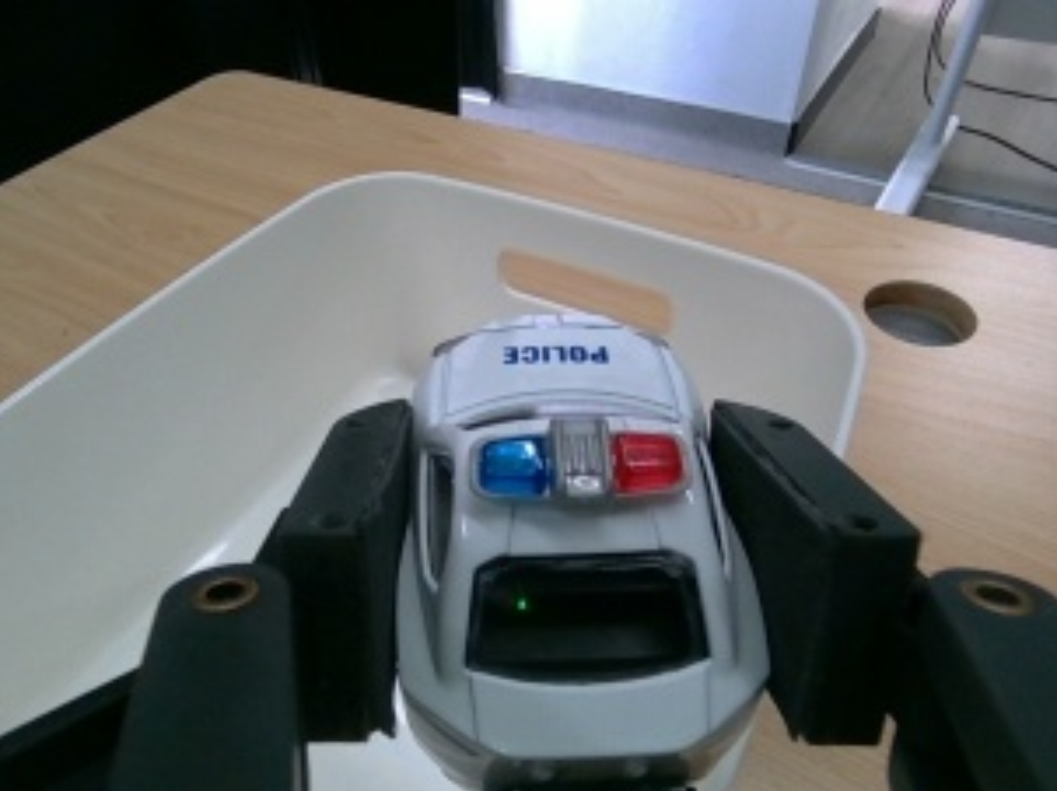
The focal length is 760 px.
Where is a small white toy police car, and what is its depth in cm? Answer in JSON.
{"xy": [586, 659], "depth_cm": 8.0}
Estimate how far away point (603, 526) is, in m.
0.09
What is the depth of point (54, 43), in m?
1.14
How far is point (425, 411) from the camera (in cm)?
9.7
